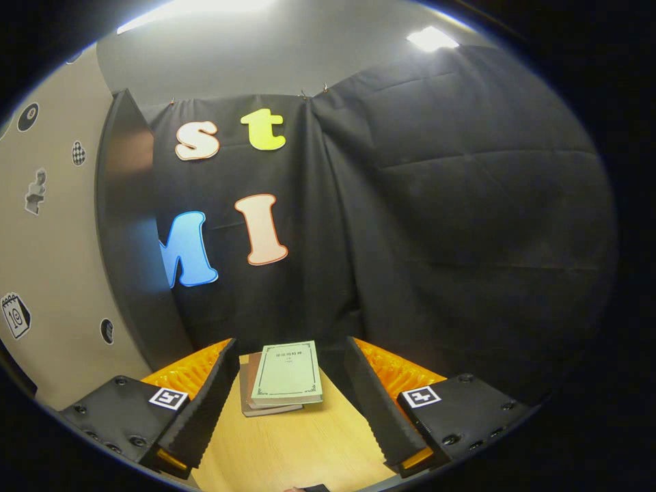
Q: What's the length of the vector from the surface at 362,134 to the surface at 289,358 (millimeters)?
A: approx 884 mm
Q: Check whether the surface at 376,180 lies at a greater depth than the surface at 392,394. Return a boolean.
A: true
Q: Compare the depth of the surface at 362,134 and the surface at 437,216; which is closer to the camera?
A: Pretty sure it's the surface at 437,216.
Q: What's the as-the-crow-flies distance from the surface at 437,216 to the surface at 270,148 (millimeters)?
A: Close to 705 mm.
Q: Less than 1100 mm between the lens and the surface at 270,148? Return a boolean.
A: true
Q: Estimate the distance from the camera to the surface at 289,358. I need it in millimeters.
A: It's 506 mm away.
